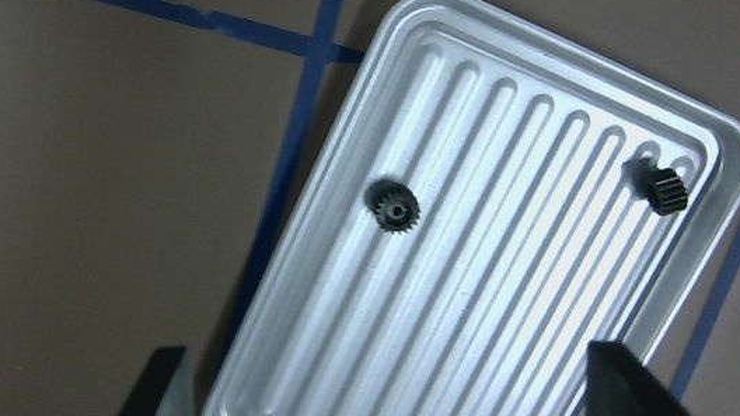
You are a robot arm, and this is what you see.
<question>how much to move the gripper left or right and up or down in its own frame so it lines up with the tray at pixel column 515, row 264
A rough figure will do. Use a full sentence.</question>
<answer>The sideways and vertical offset from the gripper's axis to the tray at pixel column 515, row 264 is 8 centimeters right and 3 centimeters down.</answer>
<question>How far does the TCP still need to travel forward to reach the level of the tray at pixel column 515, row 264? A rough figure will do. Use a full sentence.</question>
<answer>The forward offset of the tray at pixel column 515, row 264 from the gripper's fingertips along the tool axis is 17 centimeters.</answer>
